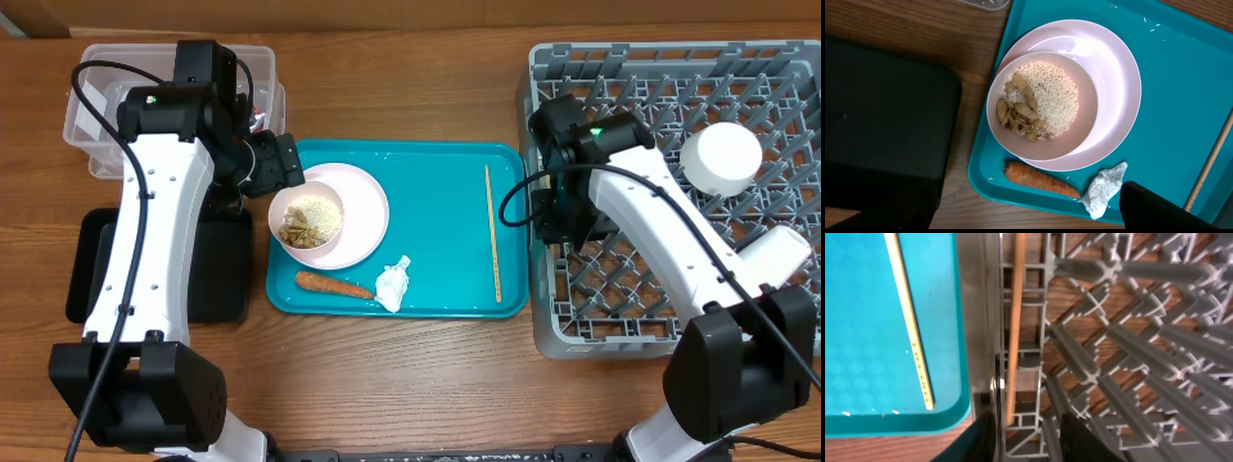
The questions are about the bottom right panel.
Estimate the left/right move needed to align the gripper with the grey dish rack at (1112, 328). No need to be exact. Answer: Something like 7 centimetres to the right.
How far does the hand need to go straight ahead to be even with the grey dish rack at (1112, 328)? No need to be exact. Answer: Still 10 centimetres.
